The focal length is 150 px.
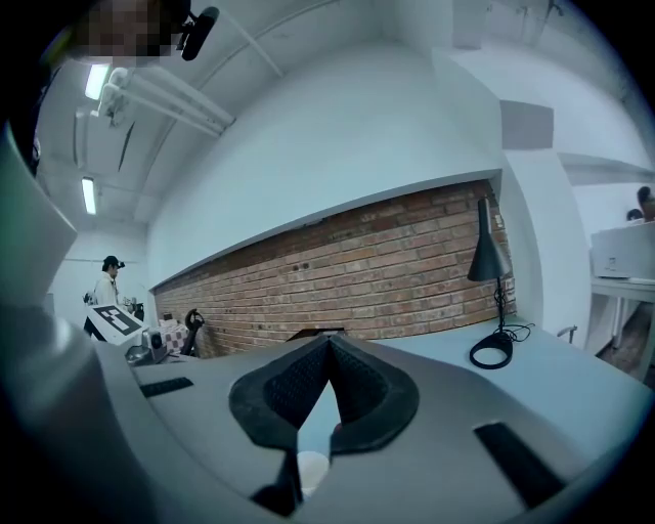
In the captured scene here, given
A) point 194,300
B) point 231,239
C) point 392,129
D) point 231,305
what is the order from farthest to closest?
point 194,300 → point 231,305 → point 231,239 → point 392,129

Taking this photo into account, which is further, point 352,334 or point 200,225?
point 200,225

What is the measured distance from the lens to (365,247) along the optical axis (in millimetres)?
753

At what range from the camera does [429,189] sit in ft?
2.105

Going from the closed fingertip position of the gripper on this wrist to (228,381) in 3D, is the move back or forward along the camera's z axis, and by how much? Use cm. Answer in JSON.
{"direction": "back", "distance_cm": 6.3}

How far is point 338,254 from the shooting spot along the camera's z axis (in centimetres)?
80.5

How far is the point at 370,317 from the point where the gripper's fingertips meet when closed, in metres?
0.697

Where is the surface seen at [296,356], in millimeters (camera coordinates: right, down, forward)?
(-19, 54, 77)

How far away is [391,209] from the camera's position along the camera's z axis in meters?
0.712

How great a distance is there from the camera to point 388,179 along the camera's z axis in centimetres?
59.0

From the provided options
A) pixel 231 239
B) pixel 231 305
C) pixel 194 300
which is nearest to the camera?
pixel 231 239

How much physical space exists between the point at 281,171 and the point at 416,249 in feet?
2.726

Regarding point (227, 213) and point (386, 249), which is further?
point (227, 213)

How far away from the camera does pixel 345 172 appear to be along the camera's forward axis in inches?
25.99

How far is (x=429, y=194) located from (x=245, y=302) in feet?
4.438

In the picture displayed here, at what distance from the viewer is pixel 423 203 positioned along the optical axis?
2.147ft

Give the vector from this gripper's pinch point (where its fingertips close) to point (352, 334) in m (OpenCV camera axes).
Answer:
(0.125, 0.334, 0.651)

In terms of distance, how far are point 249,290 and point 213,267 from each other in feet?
1.821

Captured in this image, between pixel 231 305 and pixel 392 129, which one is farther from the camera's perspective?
pixel 231 305

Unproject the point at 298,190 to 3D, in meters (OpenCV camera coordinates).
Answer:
(-0.164, -0.359, 0.749)

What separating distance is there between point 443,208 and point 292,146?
89.2 centimetres

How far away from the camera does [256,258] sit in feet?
3.344

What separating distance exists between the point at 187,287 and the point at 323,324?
182.9 centimetres

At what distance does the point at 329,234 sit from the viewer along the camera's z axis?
828 millimetres

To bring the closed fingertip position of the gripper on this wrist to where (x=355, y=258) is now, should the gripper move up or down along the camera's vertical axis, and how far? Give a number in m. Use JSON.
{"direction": "up", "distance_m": 0.062}

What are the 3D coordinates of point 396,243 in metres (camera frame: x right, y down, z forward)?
(0.317, -0.082, 0.700)

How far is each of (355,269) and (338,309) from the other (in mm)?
231
